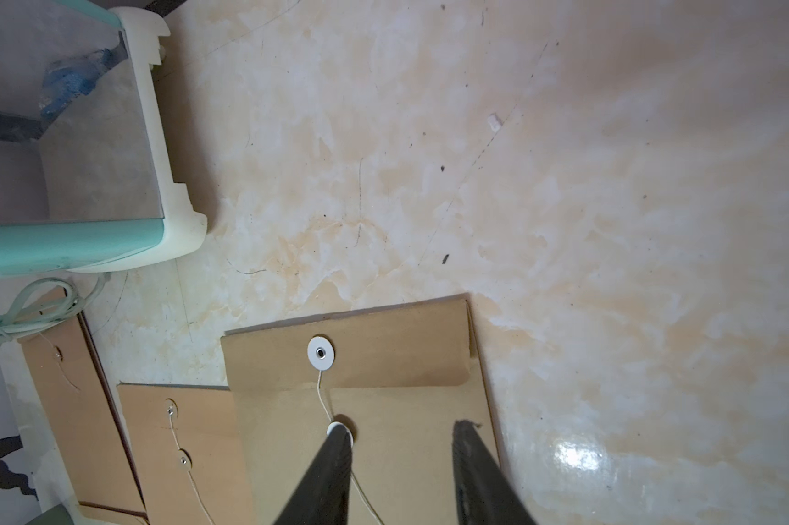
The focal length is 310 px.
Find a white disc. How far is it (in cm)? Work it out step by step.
Location: (320, 350)
Endpoints: (313, 337), (328, 368)
Apparent span = sqrt((328 - 313)^2 + (368 - 337)^2) = 34 px
Real span ≈ 2.5 cm
Depth = focal length * real span / apparent span = 310 * 2.5 / 34 = 22.8 cm
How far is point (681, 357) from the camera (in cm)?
14.8
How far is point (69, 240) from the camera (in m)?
0.20
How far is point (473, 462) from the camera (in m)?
0.07
